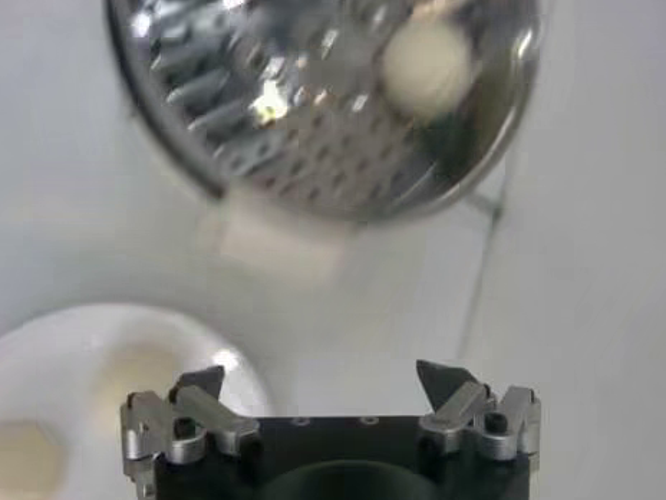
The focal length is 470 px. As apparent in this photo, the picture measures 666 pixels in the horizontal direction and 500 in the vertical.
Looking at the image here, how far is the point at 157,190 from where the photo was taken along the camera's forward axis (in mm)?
447

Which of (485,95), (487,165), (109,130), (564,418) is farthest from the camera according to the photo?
(564,418)

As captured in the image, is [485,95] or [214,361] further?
[214,361]

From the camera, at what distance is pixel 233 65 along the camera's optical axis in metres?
0.331

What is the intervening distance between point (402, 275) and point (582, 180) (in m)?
0.240

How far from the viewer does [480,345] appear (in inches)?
22.59

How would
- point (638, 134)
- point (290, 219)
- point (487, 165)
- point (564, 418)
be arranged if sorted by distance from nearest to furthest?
point (290, 219) → point (487, 165) → point (564, 418) → point (638, 134)

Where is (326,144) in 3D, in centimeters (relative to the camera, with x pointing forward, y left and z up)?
(36.2, 0.6, 8.0)

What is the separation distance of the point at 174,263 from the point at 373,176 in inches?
8.36

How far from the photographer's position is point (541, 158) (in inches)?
24.15

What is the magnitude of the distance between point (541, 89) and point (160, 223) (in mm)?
513

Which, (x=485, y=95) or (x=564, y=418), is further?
(x=564, y=418)

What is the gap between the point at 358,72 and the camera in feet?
1.227

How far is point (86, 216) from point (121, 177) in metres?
0.048

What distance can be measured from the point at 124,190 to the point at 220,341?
0.553 ft

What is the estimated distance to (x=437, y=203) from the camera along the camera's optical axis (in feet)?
1.130

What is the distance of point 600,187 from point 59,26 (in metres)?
0.592

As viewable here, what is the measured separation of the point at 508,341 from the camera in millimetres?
547

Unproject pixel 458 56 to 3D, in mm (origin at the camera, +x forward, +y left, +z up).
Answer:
(362, -93, 143)

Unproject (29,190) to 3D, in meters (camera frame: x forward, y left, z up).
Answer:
(0.401, 0.269, 0.053)

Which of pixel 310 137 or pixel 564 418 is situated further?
pixel 564 418

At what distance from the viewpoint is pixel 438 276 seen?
57.8 cm

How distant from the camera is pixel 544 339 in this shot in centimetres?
53.7
